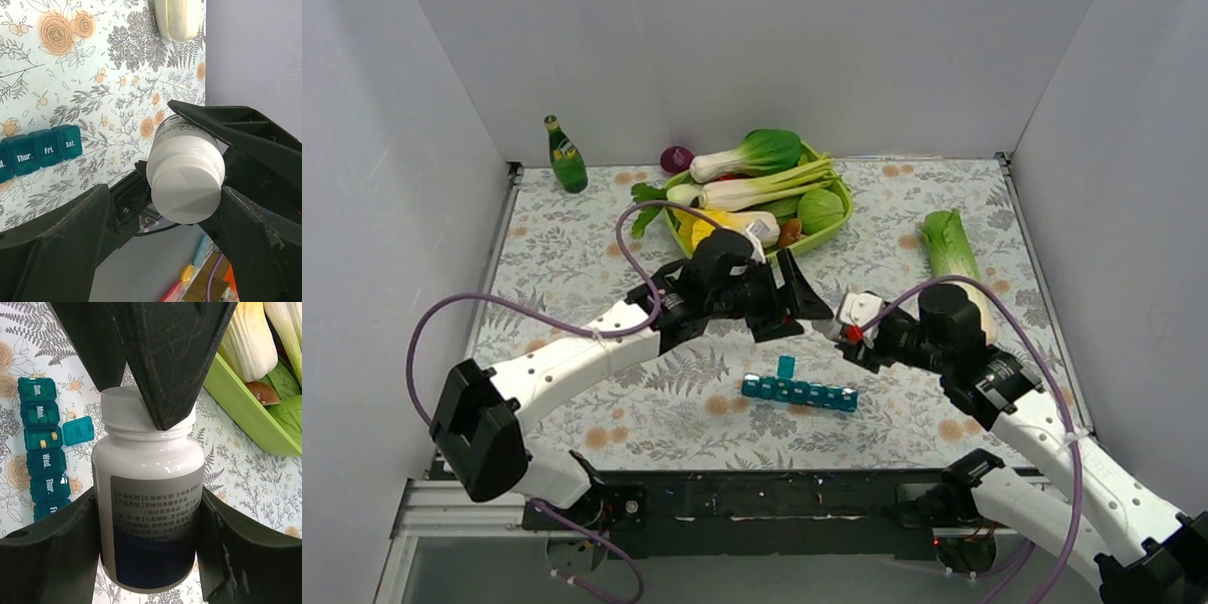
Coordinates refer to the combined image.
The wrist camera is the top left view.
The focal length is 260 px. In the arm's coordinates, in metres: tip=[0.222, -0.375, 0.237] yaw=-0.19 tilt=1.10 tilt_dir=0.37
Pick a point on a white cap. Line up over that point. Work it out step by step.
White cap: at (186, 177)
Spot straight below the gripper: (163, 191)
Gap right in the image ~ 0.001 m
Gap up in the image ~ 0.011 m
Image right, in the arm's axes = (cos(yaw), sin(yaw)) = (cos(-0.19), sin(-0.19)) = (0.982, -0.189)
Image up, in the arm's axes = (-sin(yaw), cos(yaw)) = (0.189, 0.982)
Move = gap right * image right + gap up * image up = 0.001 * (0.982, -0.189) + 0.011 * (0.189, 0.982) = (0.003, 0.011) m
Goal = tip + move = (0.222, -0.375) + (0.003, 0.011) = (0.225, -0.364) m
Distance to move = sqrt(0.003**2 + 0.011**2) = 0.011 m
Lined up before moving (within 0.02 m)? 0.011 < 0.02, so yes
